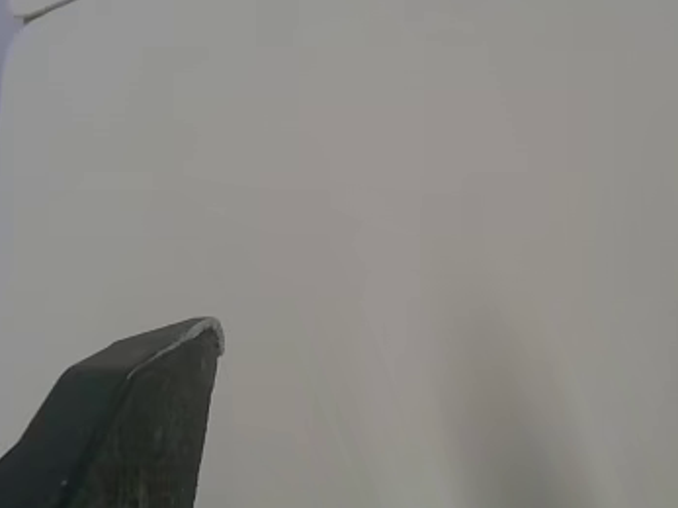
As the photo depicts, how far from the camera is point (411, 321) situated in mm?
207

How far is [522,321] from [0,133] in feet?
0.752

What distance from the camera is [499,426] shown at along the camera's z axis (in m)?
0.186

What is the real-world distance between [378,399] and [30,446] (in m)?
0.140

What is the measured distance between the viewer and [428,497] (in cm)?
18.5

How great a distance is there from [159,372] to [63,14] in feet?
0.990

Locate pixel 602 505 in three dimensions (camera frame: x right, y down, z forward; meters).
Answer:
(0.060, 0.057, 0.168)

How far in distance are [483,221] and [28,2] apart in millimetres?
251

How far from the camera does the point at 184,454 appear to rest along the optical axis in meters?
0.088

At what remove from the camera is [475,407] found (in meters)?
0.190

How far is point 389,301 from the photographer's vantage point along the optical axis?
0.694 ft

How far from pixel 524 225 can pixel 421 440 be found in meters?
0.064

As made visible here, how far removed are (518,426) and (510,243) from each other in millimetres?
50

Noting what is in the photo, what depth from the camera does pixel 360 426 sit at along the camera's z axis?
199mm

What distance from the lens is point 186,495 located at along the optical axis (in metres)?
0.089

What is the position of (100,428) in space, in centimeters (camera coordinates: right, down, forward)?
(-2.0, 1.5, 6.7)

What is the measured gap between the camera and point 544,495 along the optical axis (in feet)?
0.573

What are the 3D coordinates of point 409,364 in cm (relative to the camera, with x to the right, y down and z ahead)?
(1.9, 2.9, 20.2)
